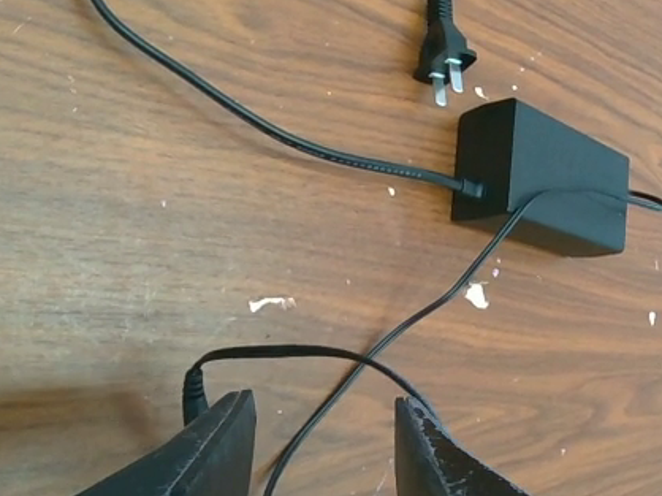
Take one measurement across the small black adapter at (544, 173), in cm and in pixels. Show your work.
True span: about 6.1 cm
Opposite edges: (524, 239), (561, 123)
Apparent span = sqrt((561 - 524)^2 + (239 - 123)^2) = 122 px
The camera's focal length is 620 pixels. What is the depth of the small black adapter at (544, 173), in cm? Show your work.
Distance from the camera = focal length * true span / apparent span = 620 * 6.1 / 122 = 31.0 cm
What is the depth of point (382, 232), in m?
0.29
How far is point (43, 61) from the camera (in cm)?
20.2
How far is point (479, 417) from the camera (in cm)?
32.8
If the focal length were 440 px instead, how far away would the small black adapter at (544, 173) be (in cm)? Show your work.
Distance from the camera = focal length * true span / apparent span = 440 * 6.1 / 122 = 22.0 cm
